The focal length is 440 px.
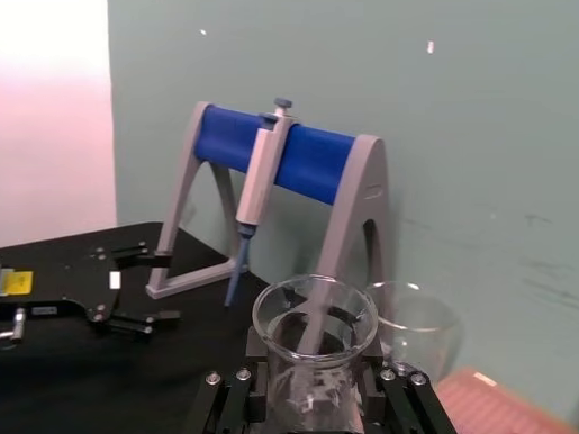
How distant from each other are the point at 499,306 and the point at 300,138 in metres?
0.256

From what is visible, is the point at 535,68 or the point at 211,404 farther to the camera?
the point at 535,68

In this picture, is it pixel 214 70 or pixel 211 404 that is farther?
pixel 214 70

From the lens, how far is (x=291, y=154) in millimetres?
464

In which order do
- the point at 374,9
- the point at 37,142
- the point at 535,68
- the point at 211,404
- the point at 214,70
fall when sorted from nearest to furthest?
1. the point at 211,404
2. the point at 535,68
3. the point at 374,9
4. the point at 214,70
5. the point at 37,142

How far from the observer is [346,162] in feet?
1.330

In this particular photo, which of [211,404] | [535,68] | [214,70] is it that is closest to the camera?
[211,404]

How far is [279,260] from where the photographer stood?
0.667 meters

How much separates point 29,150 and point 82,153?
10.9 cm

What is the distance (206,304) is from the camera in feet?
2.034

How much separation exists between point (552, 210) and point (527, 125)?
0.077 metres

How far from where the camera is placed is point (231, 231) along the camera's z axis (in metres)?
0.685

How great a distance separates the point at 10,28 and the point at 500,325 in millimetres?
1003

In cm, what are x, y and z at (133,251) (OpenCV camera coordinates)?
(-15.4, 3.4, 43.9)

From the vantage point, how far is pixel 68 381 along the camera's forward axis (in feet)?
1.492

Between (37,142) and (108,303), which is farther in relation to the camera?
(37,142)

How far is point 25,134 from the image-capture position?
37.13 inches

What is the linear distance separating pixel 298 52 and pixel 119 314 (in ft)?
1.255

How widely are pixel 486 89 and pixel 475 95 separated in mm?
11

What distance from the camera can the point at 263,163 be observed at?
45.9cm

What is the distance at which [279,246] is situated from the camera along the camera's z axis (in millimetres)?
663

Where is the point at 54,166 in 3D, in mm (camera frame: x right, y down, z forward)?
(-535, -114, 1001)

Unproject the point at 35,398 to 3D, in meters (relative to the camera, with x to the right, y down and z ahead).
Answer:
(-0.245, 0.175, 0.430)
